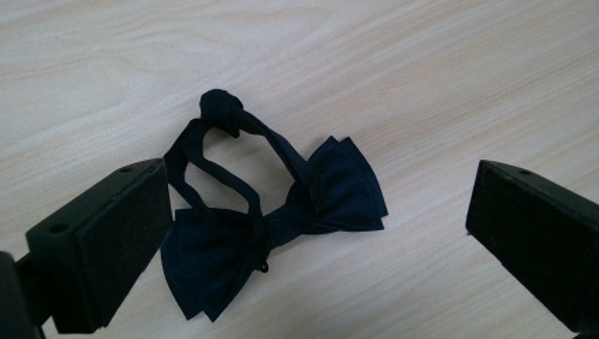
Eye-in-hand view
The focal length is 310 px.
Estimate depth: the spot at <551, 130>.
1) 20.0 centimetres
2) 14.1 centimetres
1
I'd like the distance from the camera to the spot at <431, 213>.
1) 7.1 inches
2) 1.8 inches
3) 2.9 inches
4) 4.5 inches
1
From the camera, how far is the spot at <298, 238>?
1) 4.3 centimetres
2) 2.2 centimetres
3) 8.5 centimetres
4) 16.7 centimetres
4
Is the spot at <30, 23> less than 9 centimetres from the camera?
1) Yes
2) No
2
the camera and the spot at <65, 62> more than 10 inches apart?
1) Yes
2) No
2
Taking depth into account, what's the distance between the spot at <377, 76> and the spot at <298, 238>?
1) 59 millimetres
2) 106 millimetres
2
